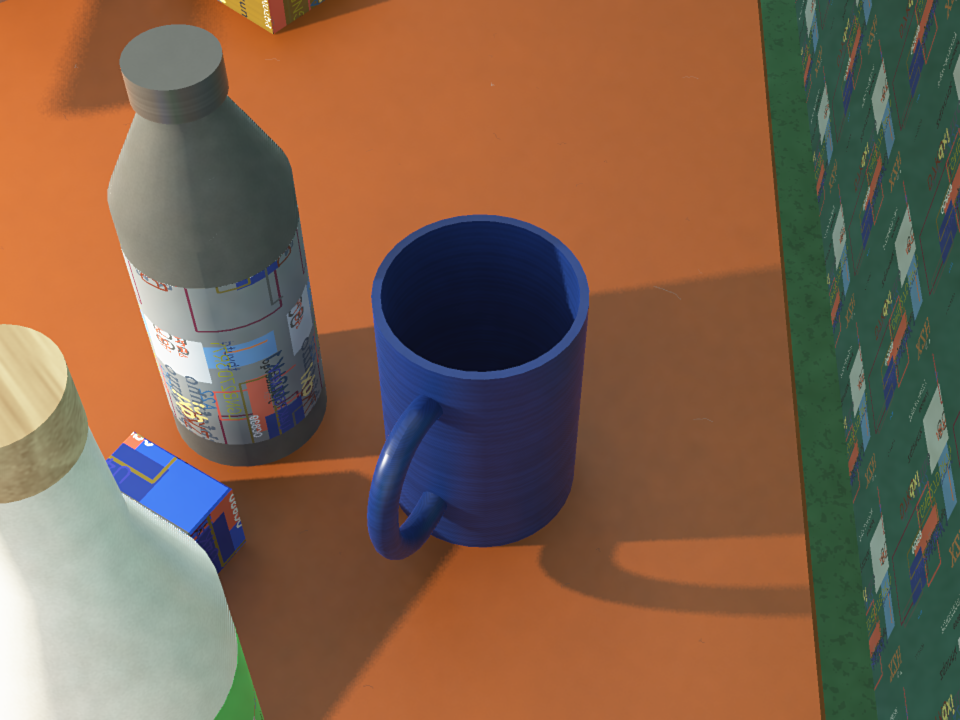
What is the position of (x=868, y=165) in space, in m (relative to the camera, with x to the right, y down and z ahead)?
(0.408, -0.204, 1.433)

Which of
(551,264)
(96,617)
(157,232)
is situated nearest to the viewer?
(96,617)

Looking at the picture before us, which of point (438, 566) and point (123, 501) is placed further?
point (438, 566)

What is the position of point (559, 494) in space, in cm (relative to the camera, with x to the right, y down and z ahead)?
(2.9, 4.9, 49.6)

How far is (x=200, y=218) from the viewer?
420 millimetres

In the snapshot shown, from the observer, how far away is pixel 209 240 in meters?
0.424

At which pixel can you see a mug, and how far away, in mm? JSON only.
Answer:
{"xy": [476, 421], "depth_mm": 435}

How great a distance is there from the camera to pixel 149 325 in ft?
1.543

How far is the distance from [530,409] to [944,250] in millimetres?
804

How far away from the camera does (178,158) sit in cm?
41.2

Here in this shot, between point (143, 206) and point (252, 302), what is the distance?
0.049 metres

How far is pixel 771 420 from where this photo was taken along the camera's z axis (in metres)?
0.531

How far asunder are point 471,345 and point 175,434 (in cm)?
12.1

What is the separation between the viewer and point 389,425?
1.545 feet

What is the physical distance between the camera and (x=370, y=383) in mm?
543

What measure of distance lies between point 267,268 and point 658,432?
172mm

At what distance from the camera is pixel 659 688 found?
46.3cm

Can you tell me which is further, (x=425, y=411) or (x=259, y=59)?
(x=259, y=59)
